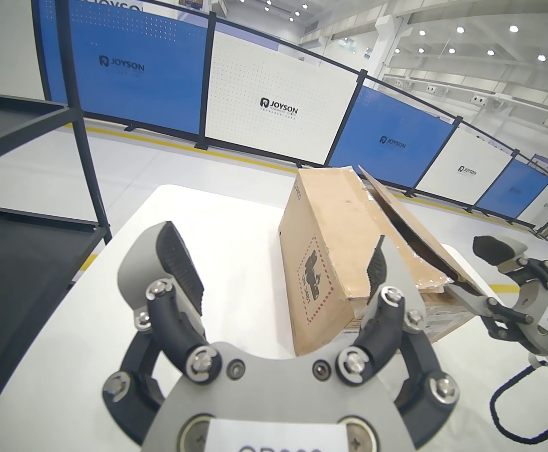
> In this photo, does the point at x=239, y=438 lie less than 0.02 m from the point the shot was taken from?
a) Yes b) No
b)
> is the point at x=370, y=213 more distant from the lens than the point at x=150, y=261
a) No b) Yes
b)
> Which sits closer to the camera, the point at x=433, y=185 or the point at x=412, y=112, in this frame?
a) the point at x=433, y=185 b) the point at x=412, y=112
b)
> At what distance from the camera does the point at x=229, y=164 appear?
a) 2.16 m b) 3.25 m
a)
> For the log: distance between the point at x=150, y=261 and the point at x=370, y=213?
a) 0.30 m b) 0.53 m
a)
